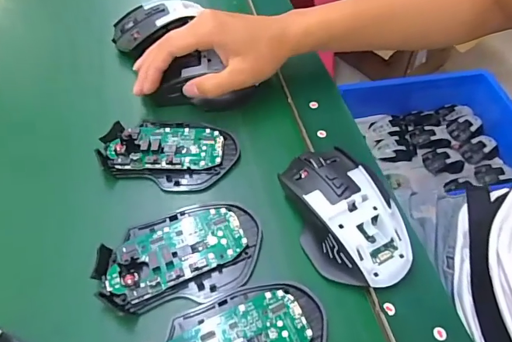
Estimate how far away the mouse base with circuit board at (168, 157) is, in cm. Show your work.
Edges: (95, 153), (237, 161)
Real span ≈ 12.3 cm
Span in the image = √((237 - 95)² + (161 - 153)²) = 142 px
Focal length ≈ 410 px
Distance = focal length × real span / span in the image = 410 × 12.3 / 142 = 35.5 cm
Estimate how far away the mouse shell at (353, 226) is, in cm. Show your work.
Edges: (324, 151), (372, 288)
Real span ≈ 10.7 cm
Span in the image = √((372 - 324)² + (288 - 151)²) = 145 px
Distance = focal length × real span / span in the image = 410 × 10.7 / 145 = 30.3 cm
